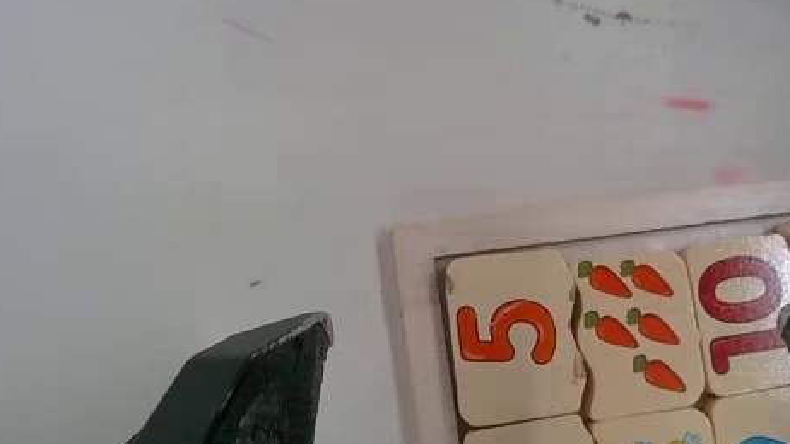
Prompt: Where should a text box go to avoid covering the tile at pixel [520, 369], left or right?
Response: Left

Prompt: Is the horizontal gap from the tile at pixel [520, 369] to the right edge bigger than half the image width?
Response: No

